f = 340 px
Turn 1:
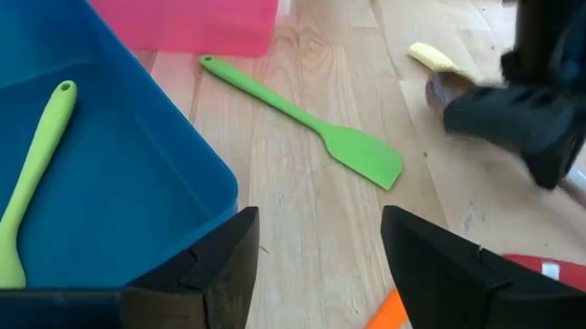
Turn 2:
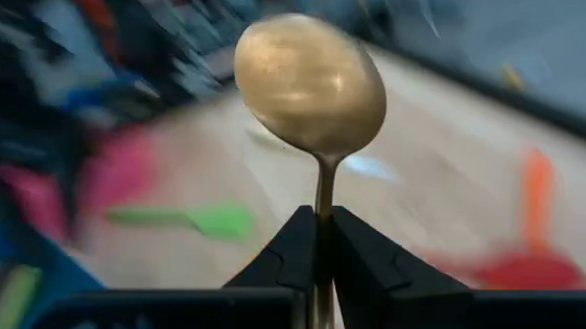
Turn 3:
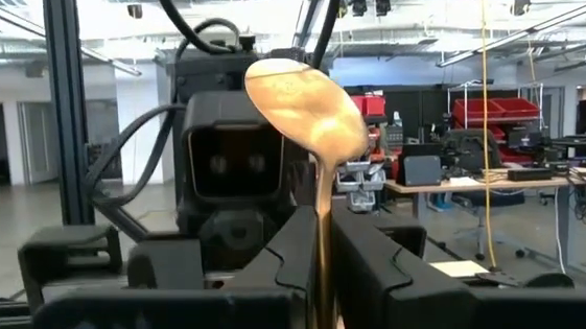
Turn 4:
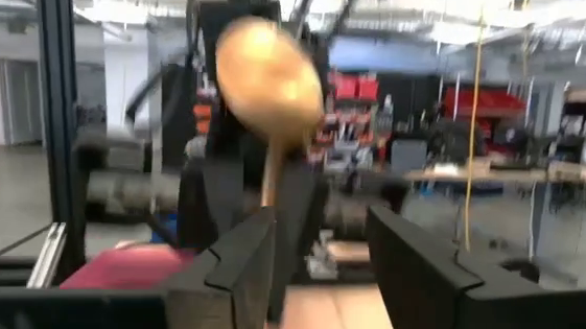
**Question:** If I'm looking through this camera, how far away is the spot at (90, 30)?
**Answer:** Roughly 4385 millimeters from the viewpoint.

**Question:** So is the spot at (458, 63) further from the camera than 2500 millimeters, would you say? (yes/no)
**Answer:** yes

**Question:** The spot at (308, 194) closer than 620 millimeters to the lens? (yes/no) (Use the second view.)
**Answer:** yes

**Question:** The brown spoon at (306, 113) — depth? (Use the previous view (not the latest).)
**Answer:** It's about 102 millimeters away.

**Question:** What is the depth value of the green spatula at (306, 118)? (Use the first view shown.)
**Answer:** It's about 283 millimeters away.

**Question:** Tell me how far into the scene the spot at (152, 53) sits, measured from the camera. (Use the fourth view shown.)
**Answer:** Roughly 4573 millimeters from the viewpoint.

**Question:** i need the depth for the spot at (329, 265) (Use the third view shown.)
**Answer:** About 92 millimeters from the camera.

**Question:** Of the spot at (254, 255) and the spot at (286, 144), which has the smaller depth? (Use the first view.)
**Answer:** Going with the spot at (254, 255).

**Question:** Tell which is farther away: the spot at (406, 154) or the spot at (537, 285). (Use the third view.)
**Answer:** The more distant is the spot at (406, 154).

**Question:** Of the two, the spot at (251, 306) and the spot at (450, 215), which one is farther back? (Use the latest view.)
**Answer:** The spot at (450, 215).

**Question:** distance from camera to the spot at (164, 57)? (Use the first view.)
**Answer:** Depth: 319 millimeters.

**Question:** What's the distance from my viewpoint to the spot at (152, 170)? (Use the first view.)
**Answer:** It's 242 millimeters away.

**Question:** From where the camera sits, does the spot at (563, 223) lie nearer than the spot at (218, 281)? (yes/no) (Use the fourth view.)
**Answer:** no

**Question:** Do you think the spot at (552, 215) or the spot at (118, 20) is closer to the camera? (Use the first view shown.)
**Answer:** The spot at (552, 215) is closer to the camera.

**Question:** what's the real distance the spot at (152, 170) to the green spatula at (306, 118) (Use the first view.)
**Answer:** The distance is about 127 millimeters.

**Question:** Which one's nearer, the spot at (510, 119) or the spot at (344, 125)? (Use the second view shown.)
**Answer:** The spot at (344, 125), it seems.

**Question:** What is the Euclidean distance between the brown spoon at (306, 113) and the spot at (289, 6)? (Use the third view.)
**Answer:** 4066 millimeters or so.

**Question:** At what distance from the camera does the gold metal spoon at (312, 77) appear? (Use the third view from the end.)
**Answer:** Roughly 98 millimeters.

